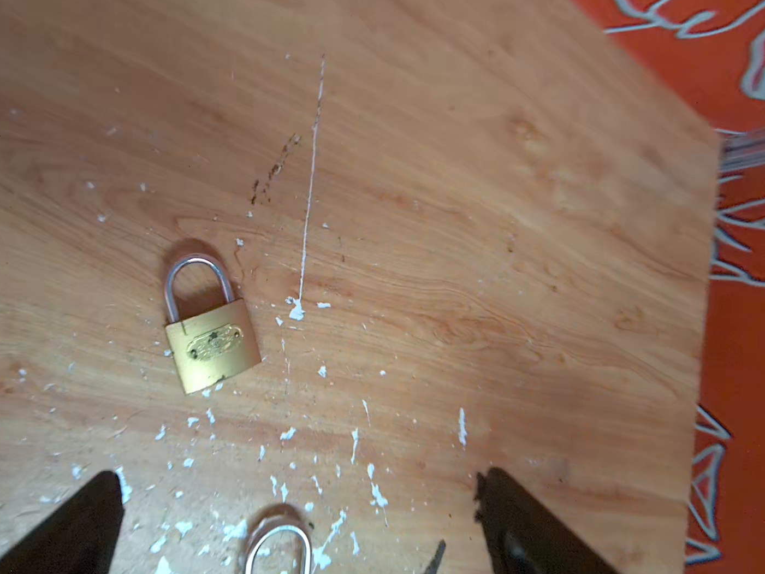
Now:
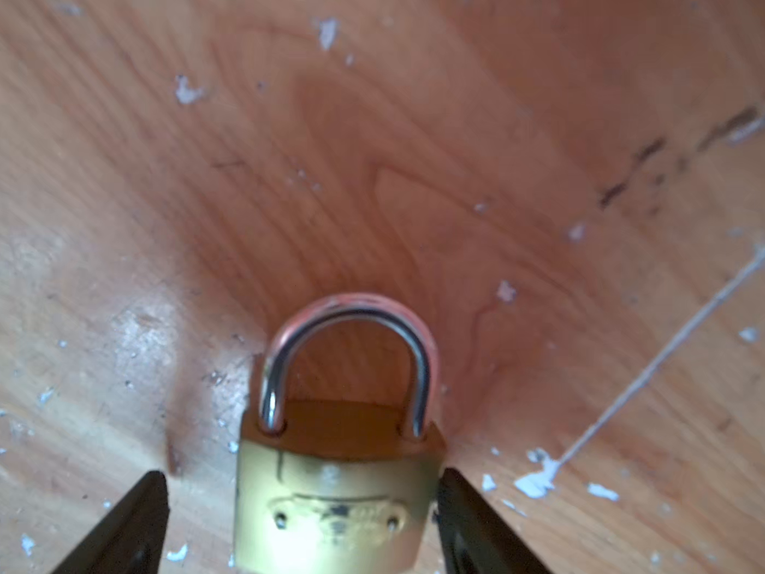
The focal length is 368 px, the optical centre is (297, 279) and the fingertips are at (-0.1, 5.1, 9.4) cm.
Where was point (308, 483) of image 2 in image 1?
[197, 328]
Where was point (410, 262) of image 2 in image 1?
[202, 244]
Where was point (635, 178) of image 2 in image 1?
[256, 193]
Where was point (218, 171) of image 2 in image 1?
[122, 240]
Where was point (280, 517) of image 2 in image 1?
[193, 351]
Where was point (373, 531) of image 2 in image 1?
[231, 341]
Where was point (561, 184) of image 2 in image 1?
[236, 202]
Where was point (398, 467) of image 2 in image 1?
[225, 309]
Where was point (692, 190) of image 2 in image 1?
[276, 190]
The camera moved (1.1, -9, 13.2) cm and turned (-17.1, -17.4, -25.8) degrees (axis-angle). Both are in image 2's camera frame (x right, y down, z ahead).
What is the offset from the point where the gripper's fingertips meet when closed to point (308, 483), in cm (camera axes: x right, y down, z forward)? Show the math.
Match in image 1: (197, 328)
Lens distortion: small
Without the rotation = (197, 328) rotated by (17.1, 17.4, 25.8) degrees = (321, 197)
Shift in y = 197 - 483 = -286 px
Pixels from centre = 197 - 279 = -82 px
Depth = (focal length * move down - pixels from centre * move ahead) / shift = (368 * (-9) - (-82) * 13.2) / (-286) = (-3312 - (-1082.4)) / (-286) = -2229.6 / (-286) = 7.8 cm
Right of the camera ≈ 0.2 cm
Down from the camera ≈ 4.1 cm
Offset = (right, down, depth) - fingertips = (0.2, 4.1, 7.8) - (-0.1, 5.1, 9.4) = (0.3, -1.0, -1.6) cm
If I closed now, would that point be between the fingertips? maybe
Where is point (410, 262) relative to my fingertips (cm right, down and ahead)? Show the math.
Match in image 1: (202, 244)
Lens distortion: small
Without the rotation = (202, 244) rotated by (17.1, 17.4, 25.8) degrees = (362, 116)
Shift in y = 116 - 262 = -146 px
Pixels from centre = 116 - 279 = -163 px
Depth = (focal length * move down - pixels from centre * move ahead) / shift = (368 * (-9) - (-163) * 13.2) / (-146) = (-3312 - (-2151.6)) / (-146) = -1160.4 / (-146) = 7.9 cm
Right of the camera = (x - centre x) * depth / focal length = (410 - 297) * 7.9 / 368 = 2.4 cm
Down from the camera = (y - centre y) * depth / focal length = (262 - 279) * 7.9 / 368 = -0.4 cm
Offset = (right, down, depth) - fingertips = (2.4, -0.4, 7.9) - (-0.1, 5.1, 9.4) = (2.5, -5.5, -1.5) cm
If I closed now, would that point be between the fingertips? no
